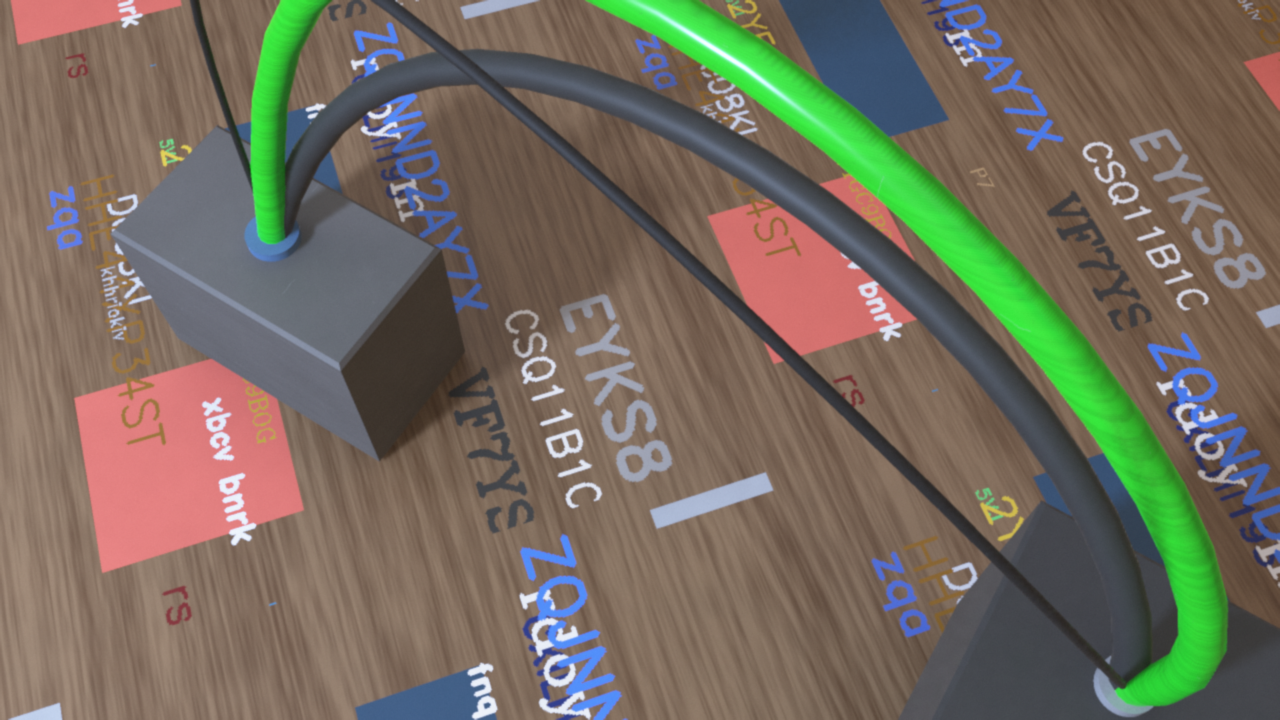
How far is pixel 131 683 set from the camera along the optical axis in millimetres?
552

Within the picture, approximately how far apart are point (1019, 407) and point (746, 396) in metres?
0.258

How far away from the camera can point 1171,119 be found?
0.706m

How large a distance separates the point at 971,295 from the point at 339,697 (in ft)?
1.208

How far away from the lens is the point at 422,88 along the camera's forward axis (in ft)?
1.483

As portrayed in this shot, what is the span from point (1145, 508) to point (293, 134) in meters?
0.512

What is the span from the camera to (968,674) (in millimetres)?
427

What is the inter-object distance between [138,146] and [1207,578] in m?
0.579

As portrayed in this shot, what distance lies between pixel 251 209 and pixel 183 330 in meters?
0.095

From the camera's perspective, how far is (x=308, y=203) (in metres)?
0.552

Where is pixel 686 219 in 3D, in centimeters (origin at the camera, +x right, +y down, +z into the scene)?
(2.5, -7.5, 67.0)

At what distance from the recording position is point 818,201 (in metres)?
0.377

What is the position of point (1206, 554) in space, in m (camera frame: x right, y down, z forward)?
(0.153, 0.053, 0.339)

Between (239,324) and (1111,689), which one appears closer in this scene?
(1111,689)

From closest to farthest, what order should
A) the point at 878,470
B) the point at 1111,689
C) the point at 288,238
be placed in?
the point at 1111,689 < the point at 288,238 < the point at 878,470

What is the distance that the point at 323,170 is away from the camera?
68.2 cm

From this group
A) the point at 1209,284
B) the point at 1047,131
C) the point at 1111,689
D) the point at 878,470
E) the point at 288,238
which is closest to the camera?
the point at 1111,689

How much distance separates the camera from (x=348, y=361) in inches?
20.42

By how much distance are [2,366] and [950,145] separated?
20.06 inches

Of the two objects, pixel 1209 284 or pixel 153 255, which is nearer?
pixel 153 255

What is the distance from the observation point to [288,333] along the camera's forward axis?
0.522 m

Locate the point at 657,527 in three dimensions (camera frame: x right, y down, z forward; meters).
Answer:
(0.008, 0.079, 0.589)
